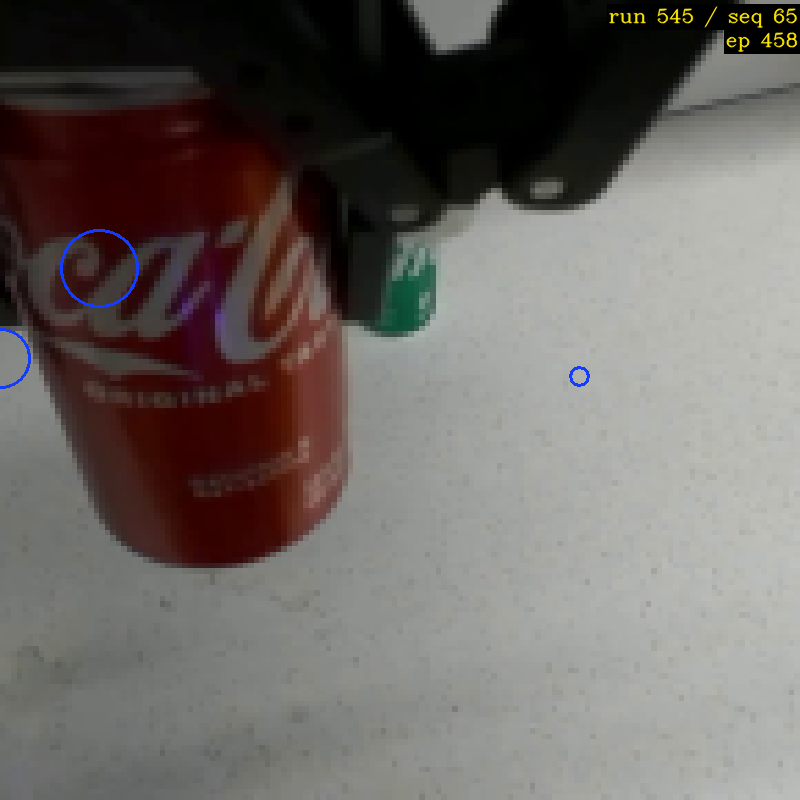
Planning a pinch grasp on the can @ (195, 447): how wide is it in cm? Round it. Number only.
5
